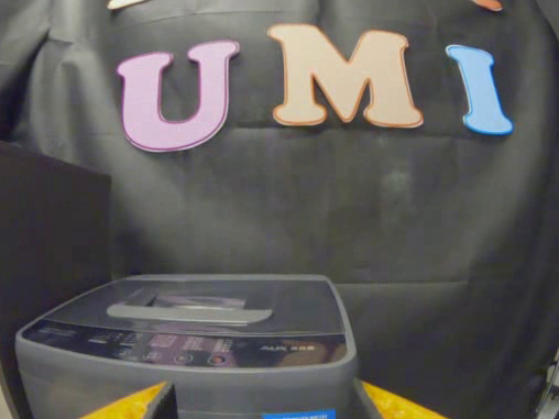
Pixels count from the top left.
> Give me the range from the camera to point [159, 17].
about 785 millimetres
> What's the as-the-crow-flies distance from point [522, 284] to point [168, 184]?
about 899 millimetres
> Please report the distance between the lens and point [475, 238].
about 746 millimetres
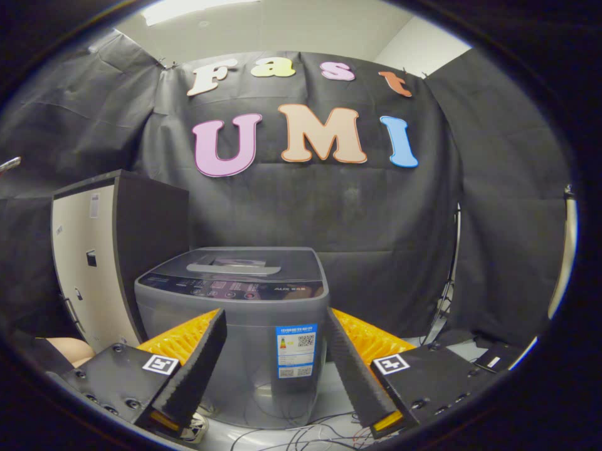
> Give me the range from the camera to point [222, 152].
about 715 millimetres
> What's the as-the-crow-flies distance from point [370, 89] to point [398, 253]?
about 911 millimetres
> Please report the distance between the lens and point [370, 89].
about 767 millimetres
